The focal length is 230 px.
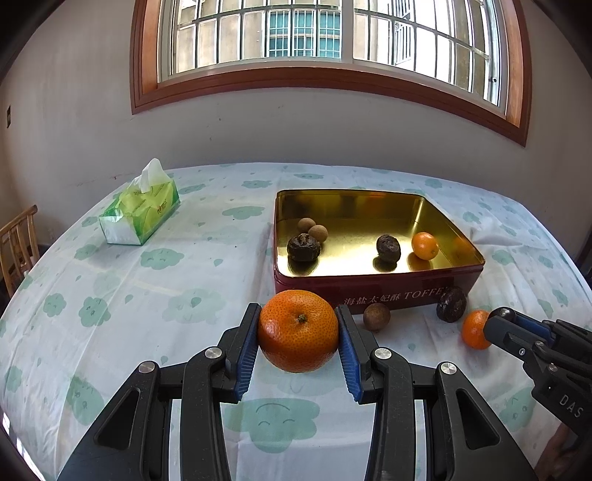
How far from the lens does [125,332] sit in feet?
0.566

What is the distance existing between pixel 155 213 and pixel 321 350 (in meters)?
0.333

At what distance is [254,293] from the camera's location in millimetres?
227

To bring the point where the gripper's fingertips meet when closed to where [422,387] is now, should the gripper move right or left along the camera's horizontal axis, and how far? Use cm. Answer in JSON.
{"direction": "right", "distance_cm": 4.6}

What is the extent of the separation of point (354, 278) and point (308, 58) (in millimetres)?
771

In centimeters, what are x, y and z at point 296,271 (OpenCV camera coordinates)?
(-0.1, 2.3, 25.5)

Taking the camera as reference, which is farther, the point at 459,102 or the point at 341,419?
the point at 459,102

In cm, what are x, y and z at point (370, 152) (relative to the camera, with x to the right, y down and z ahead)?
(22.9, -30.7, 64.4)

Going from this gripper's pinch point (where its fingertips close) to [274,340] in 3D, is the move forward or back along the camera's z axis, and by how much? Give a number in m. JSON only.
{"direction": "back", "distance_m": 0.036}

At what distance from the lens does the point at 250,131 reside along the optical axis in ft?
2.077

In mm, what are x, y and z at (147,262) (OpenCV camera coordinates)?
(-201, 16, 259)

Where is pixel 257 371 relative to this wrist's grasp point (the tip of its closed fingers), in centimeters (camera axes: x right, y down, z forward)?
(-3.1, 6.1, 3.0)

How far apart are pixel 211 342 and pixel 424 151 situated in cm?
77.5

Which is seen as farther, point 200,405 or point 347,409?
point 347,409

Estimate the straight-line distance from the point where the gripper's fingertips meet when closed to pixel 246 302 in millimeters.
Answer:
102

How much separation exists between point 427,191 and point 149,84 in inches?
38.89

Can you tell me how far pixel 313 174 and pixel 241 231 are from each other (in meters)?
0.269

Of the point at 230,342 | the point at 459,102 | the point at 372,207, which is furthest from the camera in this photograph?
the point at 459,102

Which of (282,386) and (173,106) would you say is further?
(173,106)

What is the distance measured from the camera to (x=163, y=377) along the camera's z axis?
0.211 ft

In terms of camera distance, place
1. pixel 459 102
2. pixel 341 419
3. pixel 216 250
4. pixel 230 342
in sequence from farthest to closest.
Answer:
pixel 459 102, pixel 216 250, pixel 341 419, pixel 230 342

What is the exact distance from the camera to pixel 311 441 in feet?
0.381

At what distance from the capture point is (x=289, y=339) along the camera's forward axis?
0.303 ft

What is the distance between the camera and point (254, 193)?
1.394 feet

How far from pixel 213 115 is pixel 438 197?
2.265ft

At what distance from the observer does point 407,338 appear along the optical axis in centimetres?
18.2

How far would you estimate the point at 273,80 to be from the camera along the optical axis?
526 mm
